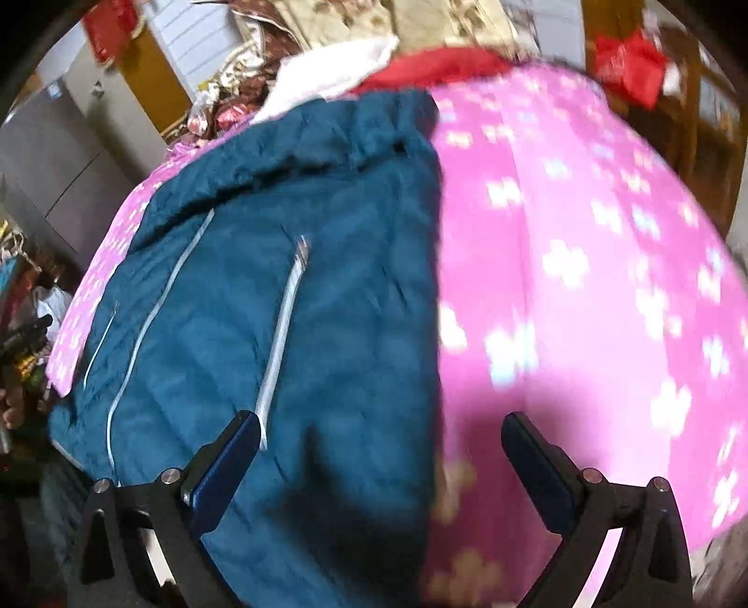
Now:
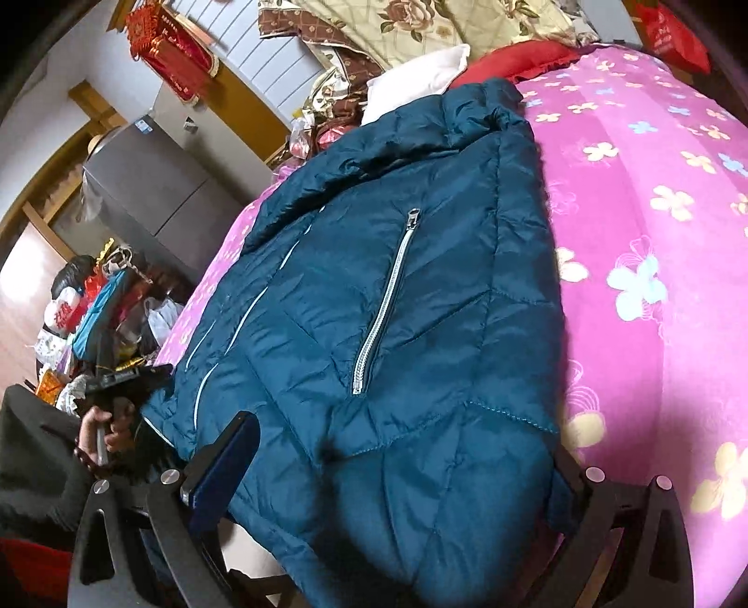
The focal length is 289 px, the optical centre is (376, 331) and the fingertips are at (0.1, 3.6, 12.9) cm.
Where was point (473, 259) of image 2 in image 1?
[360, 317]
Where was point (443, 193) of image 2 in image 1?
[336, 229]
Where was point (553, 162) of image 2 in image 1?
[453, 198]
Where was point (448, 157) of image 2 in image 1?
[346, 181]
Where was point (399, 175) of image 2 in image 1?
[295, 192]
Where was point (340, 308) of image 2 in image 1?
[233, 349]
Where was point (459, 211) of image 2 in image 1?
[350, 254]
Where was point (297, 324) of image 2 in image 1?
[194, 361]
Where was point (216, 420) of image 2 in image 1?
[134, 459]
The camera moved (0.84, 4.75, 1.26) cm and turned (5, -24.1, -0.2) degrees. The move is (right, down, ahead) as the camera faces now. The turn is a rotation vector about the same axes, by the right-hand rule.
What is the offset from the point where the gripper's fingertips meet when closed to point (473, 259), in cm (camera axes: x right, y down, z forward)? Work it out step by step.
Match in image 1: (360, 317)
Lens distortion: small
Without the rotation = (360, 317) rotated by (-5, 24.1, 0.2) degrees = (487, 343)
Shift in y = 343 - 259 = 84 px
Pixels from centre = 343 - 331 = 12 px
Depth = (focal length × move down - pixels from centre × move ahead) / shift = (289 × 4.75 - 12 × 1.26) / 84 = (1372.75 - 15.12) / 84 = 1357.63 / 84 = 16.2 cm
Right of the camera ≈ 5.7 cm
Down from the camera ≈ -4.3 cm
From the fingertips = (right, down, depth) - fingertips = (5.7, -4.3, 16.2) - (0.1, 3.6, 12.9) = (5.6, -7.9, 3.3) cm
Between the fingers? no
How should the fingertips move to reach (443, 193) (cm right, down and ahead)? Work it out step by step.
Match in image 1: (336, 229)
Lens distortion: too large to triangulate
Estimated depth ≈ 20.8 cm
Right of the camera ≈ 5.4 cm
Down from the camera ≈ -11.0 cm
From the fingertips = (right, down, depth) - fingertips = (5.4, -11.0, 20.8) - (0.1, 3.6, 12.9) = (5.3, -14.6, 7.9) cm
Between the fingers? no
